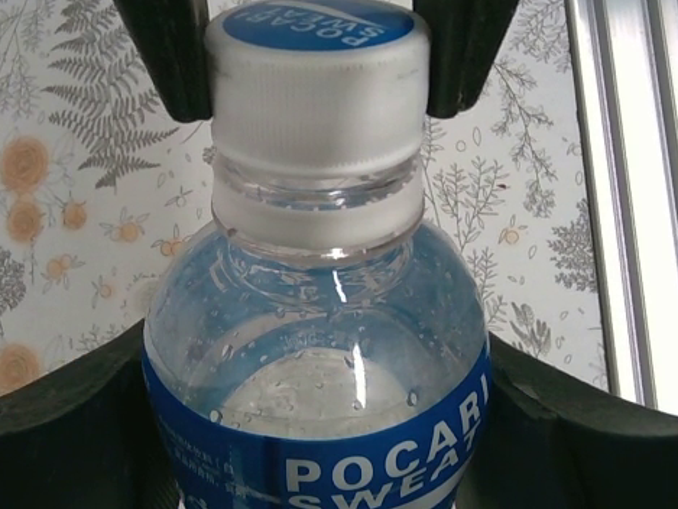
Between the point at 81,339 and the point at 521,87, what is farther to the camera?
the point at 81,339

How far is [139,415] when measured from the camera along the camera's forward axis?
94 mm

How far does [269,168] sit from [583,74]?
0.33 metres

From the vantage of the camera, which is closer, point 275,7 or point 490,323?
point 275,7

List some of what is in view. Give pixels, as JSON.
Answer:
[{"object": "blue-labelled clear plastic bottle", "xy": [315, 440]}]

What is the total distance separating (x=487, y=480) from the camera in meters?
0.10

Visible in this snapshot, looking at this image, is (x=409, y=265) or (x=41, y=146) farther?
(x=41, y=146)

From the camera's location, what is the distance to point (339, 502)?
8.1cm

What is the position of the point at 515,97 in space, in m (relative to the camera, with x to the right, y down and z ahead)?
(0.107, -0.095, 0.346)

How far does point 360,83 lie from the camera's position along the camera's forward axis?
0.06 meters

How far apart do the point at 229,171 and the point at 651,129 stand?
0.33 meters

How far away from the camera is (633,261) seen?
33.1 centimetres

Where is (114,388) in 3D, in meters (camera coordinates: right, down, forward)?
(-0.034, 0.020, 0.084)

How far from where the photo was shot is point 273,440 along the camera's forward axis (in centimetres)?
7.6

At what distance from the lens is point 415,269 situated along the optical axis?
0.09 m

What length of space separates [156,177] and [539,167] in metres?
0.24

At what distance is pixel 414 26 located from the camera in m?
0.07
